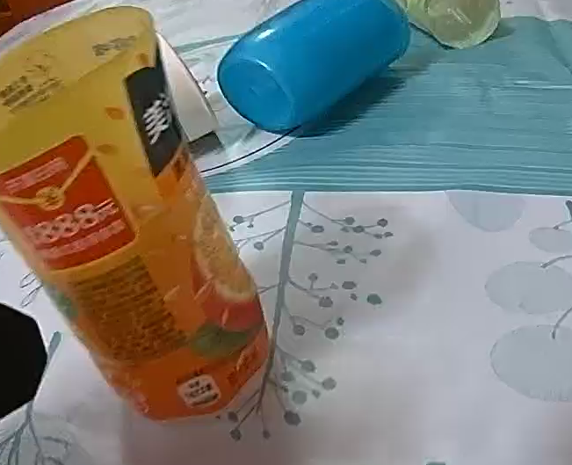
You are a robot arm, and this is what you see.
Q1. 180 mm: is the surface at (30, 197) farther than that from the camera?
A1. no

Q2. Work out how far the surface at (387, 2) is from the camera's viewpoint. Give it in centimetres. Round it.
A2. 30 cm

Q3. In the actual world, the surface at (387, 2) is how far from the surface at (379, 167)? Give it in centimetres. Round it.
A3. 11 cm

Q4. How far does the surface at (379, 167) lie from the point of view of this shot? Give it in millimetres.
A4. 261 mm

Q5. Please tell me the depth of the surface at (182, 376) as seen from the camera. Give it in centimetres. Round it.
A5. 16 cm

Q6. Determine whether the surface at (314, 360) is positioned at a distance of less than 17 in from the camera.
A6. yes

